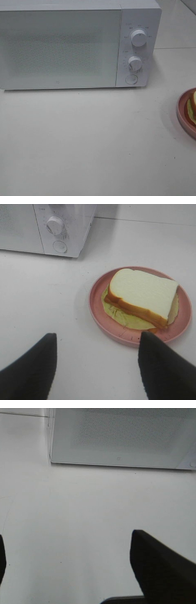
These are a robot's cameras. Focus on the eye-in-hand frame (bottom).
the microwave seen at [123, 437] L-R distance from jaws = 13.3 cm to the right.
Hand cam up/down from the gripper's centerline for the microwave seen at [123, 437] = Up.
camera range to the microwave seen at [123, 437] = 47.8 cm.
